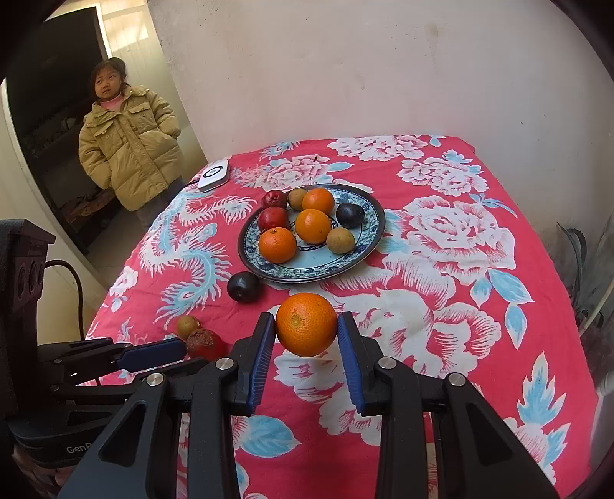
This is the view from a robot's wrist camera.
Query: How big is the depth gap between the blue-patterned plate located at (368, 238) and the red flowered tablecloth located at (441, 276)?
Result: 1.4 inches
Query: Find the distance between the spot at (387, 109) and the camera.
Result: 13.9 inches
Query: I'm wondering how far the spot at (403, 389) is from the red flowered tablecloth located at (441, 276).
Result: 5.4 inches
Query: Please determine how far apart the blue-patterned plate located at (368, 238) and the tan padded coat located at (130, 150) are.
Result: 37.1 inches
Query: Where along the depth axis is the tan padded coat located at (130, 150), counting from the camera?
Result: 25.3 inches
